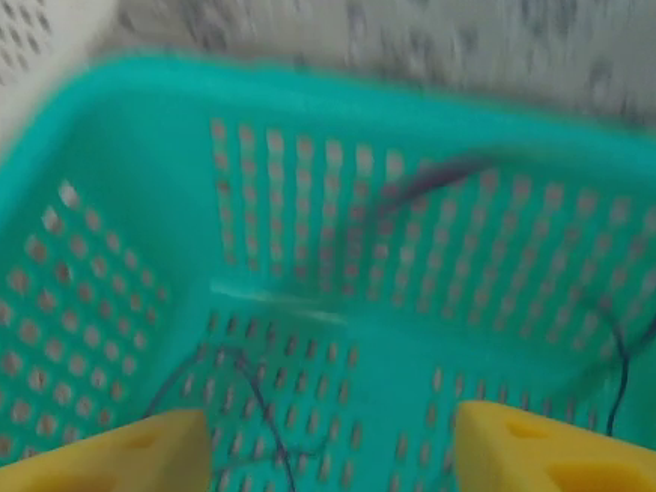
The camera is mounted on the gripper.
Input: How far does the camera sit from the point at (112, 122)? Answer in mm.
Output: 196 millimetres
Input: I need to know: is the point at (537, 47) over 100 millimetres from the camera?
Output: Yes
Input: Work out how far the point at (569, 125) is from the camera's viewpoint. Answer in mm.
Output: 184 millimetres
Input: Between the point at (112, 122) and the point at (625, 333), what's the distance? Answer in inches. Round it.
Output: 8 inches
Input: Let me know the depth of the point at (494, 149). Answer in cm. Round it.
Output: 18 centimetres
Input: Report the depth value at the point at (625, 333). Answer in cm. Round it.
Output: 22 centimetres
